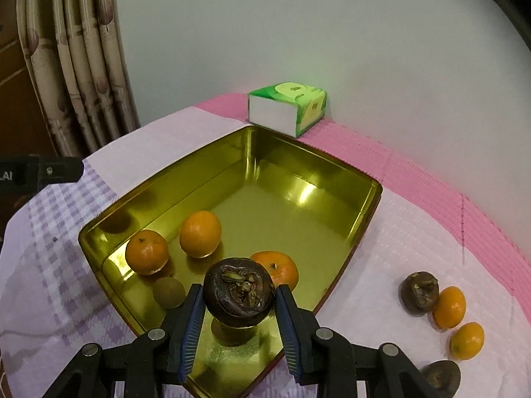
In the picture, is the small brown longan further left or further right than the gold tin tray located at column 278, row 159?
left
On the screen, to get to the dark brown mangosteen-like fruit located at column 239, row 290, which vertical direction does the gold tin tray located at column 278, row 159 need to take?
down
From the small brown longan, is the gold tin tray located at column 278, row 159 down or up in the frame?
up
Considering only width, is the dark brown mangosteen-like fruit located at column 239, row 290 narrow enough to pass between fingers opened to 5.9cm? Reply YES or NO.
YES.
